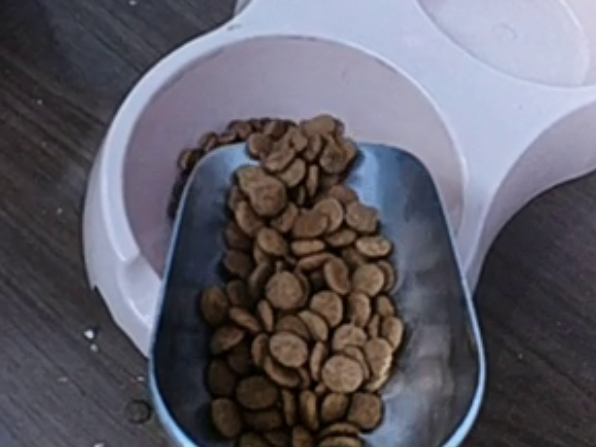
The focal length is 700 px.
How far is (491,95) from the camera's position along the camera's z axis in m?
0.264

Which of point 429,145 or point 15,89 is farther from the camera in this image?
point 15,89

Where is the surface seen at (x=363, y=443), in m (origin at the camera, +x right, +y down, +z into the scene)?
(0.013, 0.043, 0.131)

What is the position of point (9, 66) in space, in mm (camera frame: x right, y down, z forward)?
(-138, -72, 309)

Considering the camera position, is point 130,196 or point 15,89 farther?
point 15,89

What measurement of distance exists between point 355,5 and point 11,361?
199 millimetres

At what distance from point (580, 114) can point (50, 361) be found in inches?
9.18

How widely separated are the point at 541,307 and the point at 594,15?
0.156 m

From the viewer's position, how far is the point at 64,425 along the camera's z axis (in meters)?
0.249

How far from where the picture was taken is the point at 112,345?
0.263 metres

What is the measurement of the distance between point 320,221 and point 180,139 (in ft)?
0.420

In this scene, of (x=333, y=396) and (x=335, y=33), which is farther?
(x=335, y=33)

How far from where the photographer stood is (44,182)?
0.288 m

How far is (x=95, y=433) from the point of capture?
9.78 inches

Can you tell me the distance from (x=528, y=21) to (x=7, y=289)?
0.917 ft

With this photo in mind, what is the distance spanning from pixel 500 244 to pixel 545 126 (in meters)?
0.059

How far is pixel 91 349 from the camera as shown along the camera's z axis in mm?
262

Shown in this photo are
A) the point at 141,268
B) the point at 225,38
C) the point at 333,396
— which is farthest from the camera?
the point at 225,38

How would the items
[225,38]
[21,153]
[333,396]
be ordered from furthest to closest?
[21,153] > [225,38] > [333,396]

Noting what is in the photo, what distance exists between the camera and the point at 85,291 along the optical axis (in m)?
0.270

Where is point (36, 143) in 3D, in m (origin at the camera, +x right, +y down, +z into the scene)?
(-0.116, -0.034, 0.294)

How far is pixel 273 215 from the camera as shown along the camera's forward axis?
158 mm

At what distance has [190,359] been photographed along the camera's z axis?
132 mm
